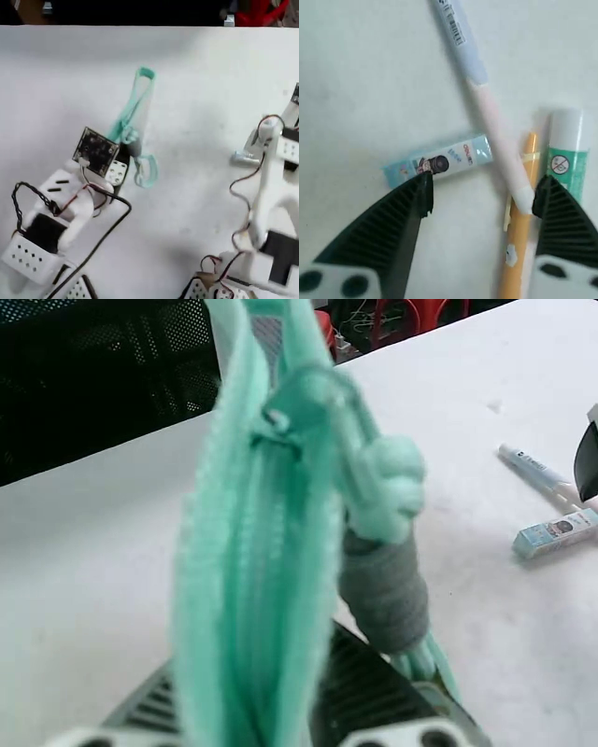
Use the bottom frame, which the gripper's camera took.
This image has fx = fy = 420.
Question: From where the camera stands, is the spot at pixel (456,424) or the spot at pixel (479,580) closer?
Answer: spot at pixel (479,580)

Question: Report the point-to-point distance between the spot at pixel (456,424) and the spot at pixel (479,580). Measure in centimeters. Leave out the unit.
Answer: 17.7

Question: Straight-line distance, the spot at pixel (153,543) to the spot at pixel (498,415), in centimeters? Leave out the unit.
Answer: 33.4

Question: closer to camera: the spot at pixel (498,415) or the spot at pixel (8,647)?
Answer: spot at pixel (8,647)

Question: distance from camera to the spot at pixel (153,543), in centimeters? Leave out the unit.
Answer: 33.1

